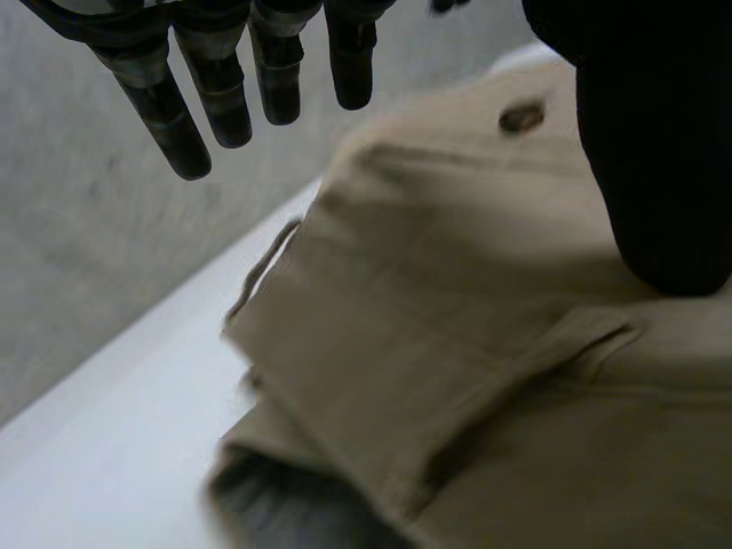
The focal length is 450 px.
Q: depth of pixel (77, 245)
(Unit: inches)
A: Around 20.2 inches
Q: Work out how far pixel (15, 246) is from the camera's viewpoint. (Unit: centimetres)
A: Around 48.0 centimetres
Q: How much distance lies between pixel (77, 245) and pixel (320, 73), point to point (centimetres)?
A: Around 43.2 centimetres
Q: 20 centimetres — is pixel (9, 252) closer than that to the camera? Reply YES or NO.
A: NO
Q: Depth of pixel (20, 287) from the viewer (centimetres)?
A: Around 48.2 centimetres
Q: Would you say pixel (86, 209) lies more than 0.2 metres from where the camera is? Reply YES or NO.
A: YES
